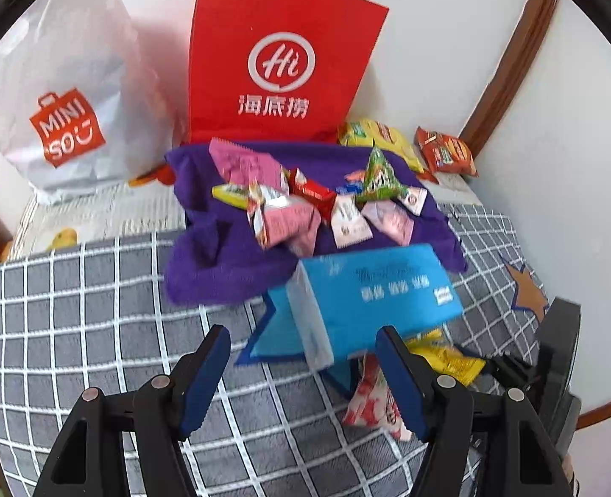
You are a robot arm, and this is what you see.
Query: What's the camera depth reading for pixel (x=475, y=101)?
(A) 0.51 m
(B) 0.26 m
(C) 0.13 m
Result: (A) 0.51 m
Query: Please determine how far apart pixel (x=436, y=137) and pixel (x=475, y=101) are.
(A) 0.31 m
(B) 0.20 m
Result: (B) 0.20 m
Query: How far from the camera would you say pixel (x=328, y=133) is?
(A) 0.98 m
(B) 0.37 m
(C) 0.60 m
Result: (B) 0.37 m
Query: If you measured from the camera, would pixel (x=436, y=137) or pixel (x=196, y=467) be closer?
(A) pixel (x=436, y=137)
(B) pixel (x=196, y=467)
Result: (B) pixel (x=196, y=467)
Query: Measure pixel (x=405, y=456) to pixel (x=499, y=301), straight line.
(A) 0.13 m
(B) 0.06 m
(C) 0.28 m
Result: (C) 0.28 m
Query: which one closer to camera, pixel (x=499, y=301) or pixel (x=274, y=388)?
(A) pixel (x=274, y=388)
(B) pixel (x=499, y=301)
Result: (A) pixel (x=274, y=388)
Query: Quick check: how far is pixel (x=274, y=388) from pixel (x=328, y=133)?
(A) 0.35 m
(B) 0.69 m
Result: (A) 0.35 m
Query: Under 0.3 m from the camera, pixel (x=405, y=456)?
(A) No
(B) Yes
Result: (B) Yes
